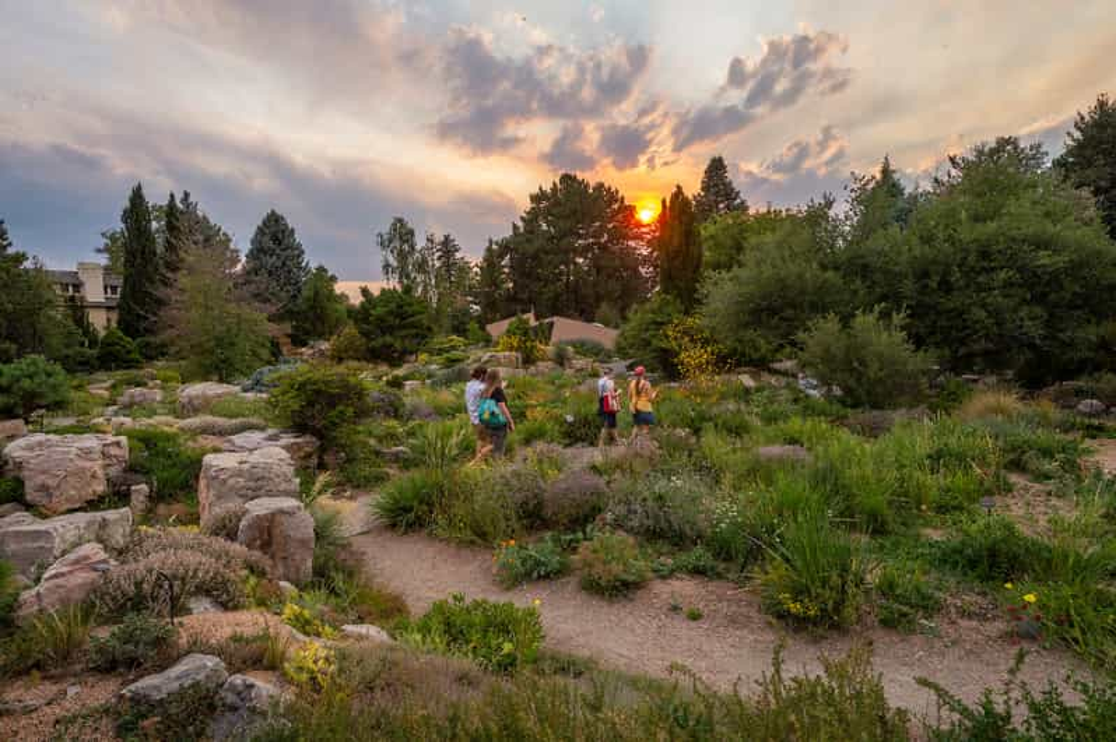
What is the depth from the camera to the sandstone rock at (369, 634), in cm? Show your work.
Opposite edges: (340, 629), (391, 638)
Physical size across the view ≈ 36.9 cm
Size in pixels = √((391 − 340)² + (638 − 629)²) = 52 px
Focal length ≈ 560 px
Depth = focal length × physical size ÷ size in pixels = 560 × 36.9 ÷ 52 = 397.4 cm
